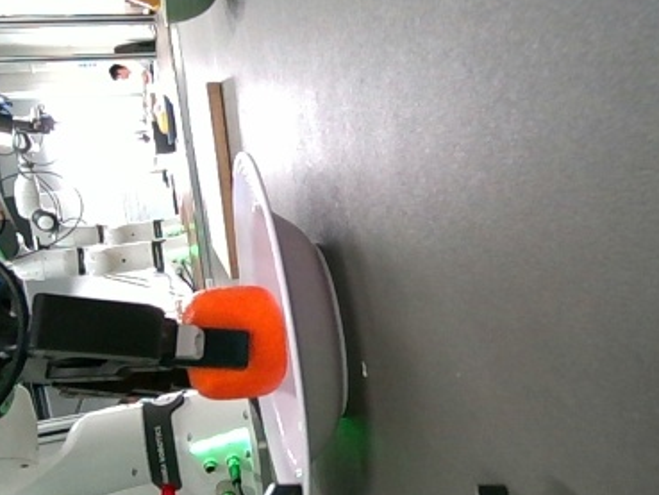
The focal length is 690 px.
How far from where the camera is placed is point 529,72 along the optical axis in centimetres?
15.2

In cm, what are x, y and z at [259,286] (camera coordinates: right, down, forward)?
(-4.2, 2.5, 43.4)

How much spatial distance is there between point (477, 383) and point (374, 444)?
0.147m

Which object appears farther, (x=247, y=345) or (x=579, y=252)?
(x=247, y=345)

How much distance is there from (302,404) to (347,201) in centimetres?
9.6

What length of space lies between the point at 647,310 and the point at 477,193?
73 mm

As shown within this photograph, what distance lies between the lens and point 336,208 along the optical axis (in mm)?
348

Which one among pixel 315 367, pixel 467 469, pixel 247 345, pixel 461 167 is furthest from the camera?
pixel 247 345

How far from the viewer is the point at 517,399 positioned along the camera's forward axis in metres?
0.177

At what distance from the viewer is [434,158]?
0.701 feet

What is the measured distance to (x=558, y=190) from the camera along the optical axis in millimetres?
146

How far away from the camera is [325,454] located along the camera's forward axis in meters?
0.475

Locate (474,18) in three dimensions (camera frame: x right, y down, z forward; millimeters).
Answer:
(37, -58, 175)

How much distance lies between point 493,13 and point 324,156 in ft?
0.653

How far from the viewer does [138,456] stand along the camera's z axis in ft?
3.026

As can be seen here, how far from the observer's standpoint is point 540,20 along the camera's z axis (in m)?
0.145

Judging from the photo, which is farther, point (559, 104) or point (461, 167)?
point (461, 167)

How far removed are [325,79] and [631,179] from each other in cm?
23.1

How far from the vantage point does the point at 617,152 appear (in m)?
0.125

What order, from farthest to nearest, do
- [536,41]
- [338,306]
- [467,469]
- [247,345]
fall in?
[247,345] → [338,306] → [467,469] → [536,41]

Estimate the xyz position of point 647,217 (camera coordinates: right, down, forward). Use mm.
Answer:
(57, -6, 118)

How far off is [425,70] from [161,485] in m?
0.855

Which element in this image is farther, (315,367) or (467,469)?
(315,367)
